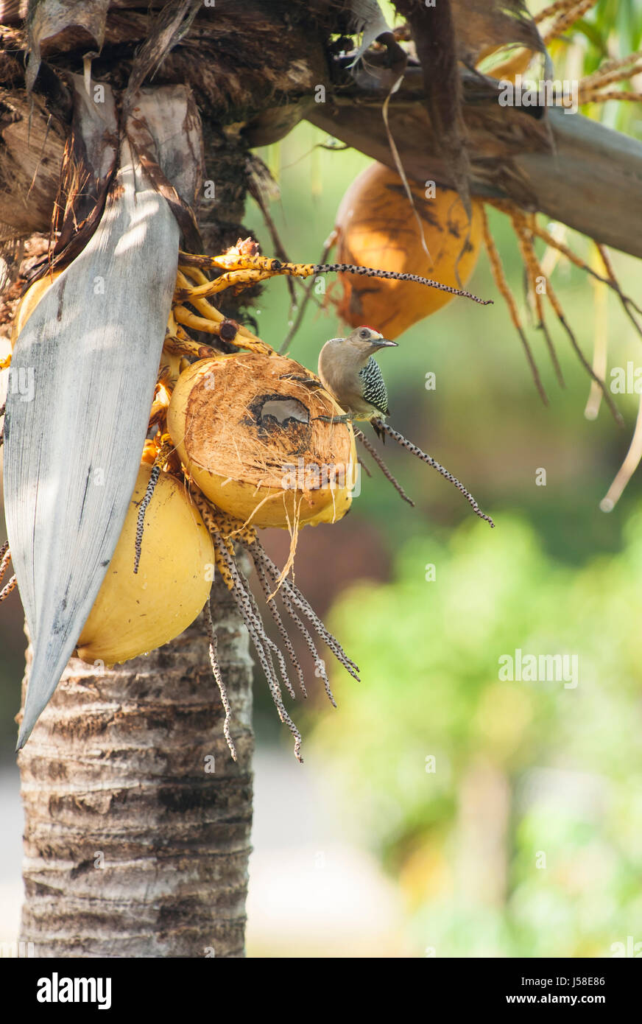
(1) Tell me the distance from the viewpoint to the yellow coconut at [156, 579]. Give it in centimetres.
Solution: It's about 136.6 cm away.
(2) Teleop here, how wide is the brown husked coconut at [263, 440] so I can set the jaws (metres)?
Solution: I'd put it at 0.212 m.
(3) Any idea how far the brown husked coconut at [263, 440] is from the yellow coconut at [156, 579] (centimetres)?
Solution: Just about 17.1 cm.
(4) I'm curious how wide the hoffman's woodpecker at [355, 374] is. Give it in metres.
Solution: Approximately 0.068 m.
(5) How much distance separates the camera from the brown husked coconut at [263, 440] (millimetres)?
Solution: Somewhere near 1377 mm.
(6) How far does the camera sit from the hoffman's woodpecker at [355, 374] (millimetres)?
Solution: 1579 mm or so.
